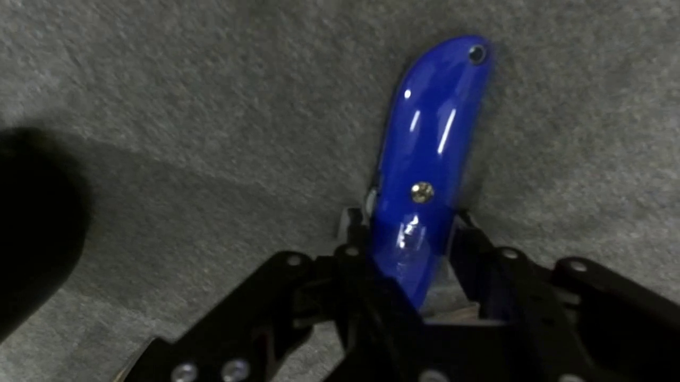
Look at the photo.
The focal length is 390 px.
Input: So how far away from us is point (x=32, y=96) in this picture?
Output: 15.5 cm
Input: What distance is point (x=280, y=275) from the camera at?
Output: 11.1 cm
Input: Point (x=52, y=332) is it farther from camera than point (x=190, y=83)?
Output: yes
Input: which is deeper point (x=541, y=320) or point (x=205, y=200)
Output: point (x=205, y=200)
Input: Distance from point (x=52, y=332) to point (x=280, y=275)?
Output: 17.2 cm
